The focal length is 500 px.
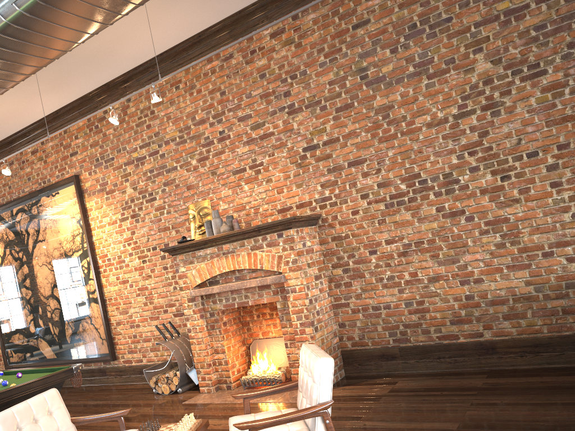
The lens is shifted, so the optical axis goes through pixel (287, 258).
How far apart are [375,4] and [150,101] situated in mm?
3366

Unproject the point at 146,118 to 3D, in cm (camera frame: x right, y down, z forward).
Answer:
(-197, -196, 699)

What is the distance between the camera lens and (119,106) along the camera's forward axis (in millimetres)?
7241

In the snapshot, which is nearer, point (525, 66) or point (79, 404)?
point (525, 66)

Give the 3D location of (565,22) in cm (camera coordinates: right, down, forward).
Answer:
(240, -204, 429)

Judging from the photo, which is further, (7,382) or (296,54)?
(296,54)

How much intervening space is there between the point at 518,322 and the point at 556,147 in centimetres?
165

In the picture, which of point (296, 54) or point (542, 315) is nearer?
point (542, 315)

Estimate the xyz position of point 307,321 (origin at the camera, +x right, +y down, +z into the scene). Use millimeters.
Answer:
(220, 680, 5350)

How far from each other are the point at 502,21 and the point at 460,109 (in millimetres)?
822

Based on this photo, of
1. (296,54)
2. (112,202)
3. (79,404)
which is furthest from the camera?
(112,202)

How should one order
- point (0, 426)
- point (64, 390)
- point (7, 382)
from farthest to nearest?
point (64, 390), point (7, 382), point (0, 426)

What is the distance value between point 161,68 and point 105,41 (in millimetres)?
926

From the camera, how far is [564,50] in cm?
432

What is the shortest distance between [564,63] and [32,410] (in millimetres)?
5151

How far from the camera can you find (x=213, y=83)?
6.31 metres

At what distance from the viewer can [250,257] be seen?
5.66 metres

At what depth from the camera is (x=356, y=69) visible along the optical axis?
531 centimetres

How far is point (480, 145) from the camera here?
4.76 m

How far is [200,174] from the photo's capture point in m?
6.59

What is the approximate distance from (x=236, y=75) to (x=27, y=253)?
5.25 meters

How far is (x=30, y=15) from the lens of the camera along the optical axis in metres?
3.76

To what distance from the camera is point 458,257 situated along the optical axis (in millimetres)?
4987
